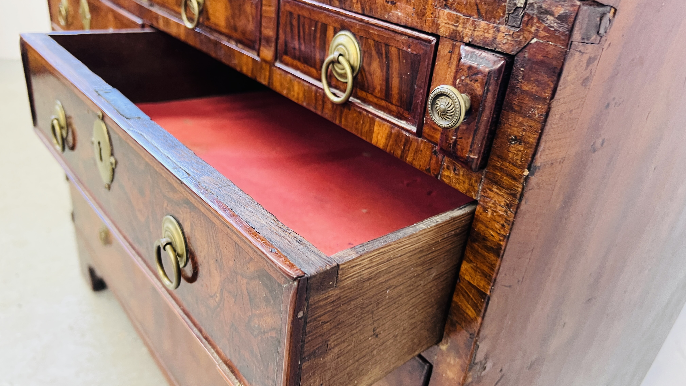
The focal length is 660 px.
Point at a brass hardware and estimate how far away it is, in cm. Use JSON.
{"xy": [103, 151], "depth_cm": 68.8}
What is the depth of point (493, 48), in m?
0.501
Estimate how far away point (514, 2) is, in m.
0.481
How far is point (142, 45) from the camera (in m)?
0.919
